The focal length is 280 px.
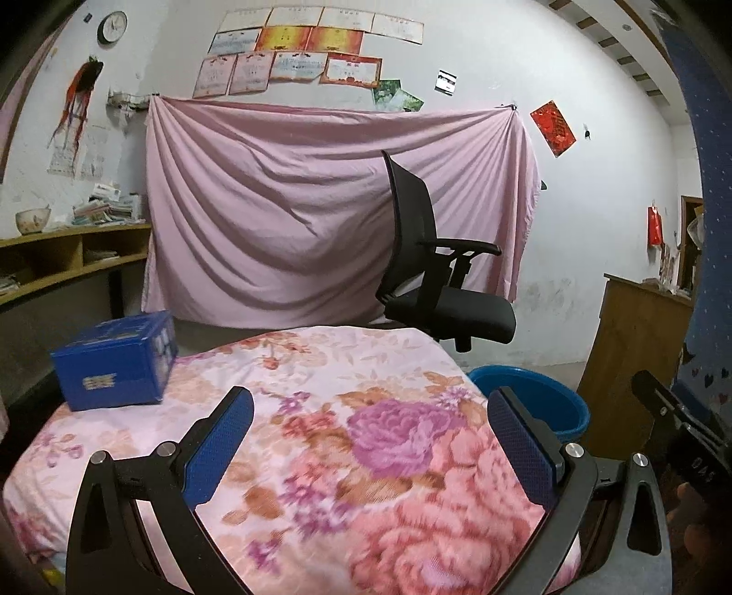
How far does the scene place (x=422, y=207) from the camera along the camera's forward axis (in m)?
1.051

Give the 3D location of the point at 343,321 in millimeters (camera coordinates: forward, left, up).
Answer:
(1264, 108, -54)

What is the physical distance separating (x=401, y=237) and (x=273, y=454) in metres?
0.708

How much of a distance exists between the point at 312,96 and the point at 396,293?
1013 millimetres

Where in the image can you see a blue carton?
(117,362)

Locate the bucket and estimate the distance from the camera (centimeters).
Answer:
(544, 403), 51.4 centimeters

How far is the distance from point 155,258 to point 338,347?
107.4 cm

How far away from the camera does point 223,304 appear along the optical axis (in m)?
1.111

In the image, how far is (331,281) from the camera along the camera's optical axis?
3.946ft

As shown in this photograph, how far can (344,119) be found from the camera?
1001mm

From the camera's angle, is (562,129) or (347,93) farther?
(562,129)

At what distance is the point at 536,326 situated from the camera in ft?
5.103

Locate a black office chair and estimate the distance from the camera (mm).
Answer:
(435,275), 736 mm

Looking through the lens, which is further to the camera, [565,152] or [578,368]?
[578,368]

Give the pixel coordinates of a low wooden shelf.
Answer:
[60,261]

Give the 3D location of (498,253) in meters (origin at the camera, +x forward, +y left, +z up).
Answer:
(0.634, -0.324, 0.137)

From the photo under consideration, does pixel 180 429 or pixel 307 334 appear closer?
pixel 180 429

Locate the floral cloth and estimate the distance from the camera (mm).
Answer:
(366,435), 257 mm

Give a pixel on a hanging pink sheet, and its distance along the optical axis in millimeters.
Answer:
[320,206], 1118 millimeters

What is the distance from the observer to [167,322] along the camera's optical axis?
1.119 feet

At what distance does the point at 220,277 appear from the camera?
1082mm

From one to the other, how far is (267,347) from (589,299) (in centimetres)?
214.4

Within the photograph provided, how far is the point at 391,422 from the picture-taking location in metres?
0.284
